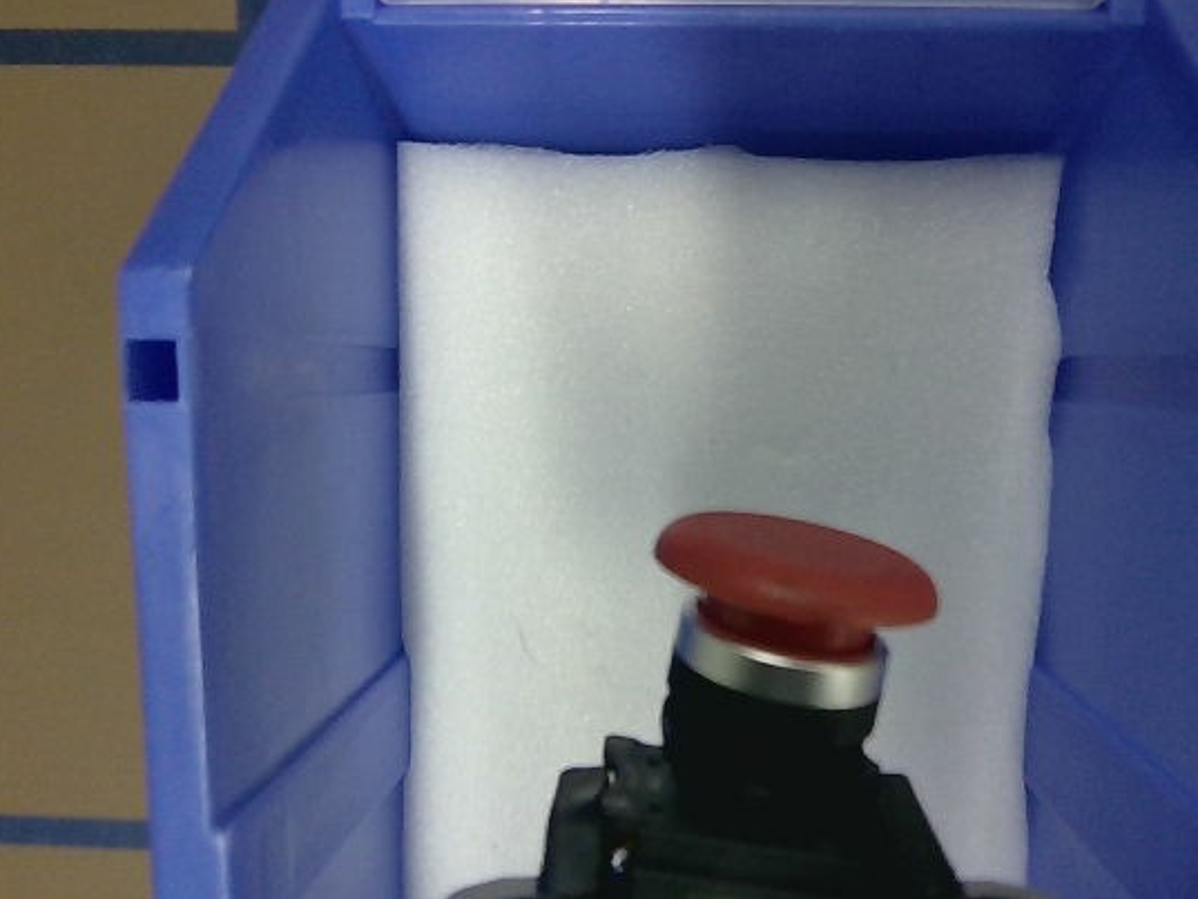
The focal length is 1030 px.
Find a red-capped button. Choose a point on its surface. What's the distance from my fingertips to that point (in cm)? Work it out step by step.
Where the fingertips would meet: at (748, 830), depth: about 16.0 cm
Red-capped button: at (788, 587), depth: about 15.3 cm
Forward = object depth - fingertip depth = 15.3 - 16.0 = -0.7 cm
Right of the fingertips: about 0.5 cm
Down from the fingertips: about -3.8 cm
Straight-line distance = sqrt(forward^2 + right^2 + down^2) = sqrt((-0.7)^2 + 0.5^2 + (-3.8)^2) = 3.9 cm
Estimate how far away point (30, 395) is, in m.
0.302
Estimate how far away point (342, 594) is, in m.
0.239
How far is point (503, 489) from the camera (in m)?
0.276
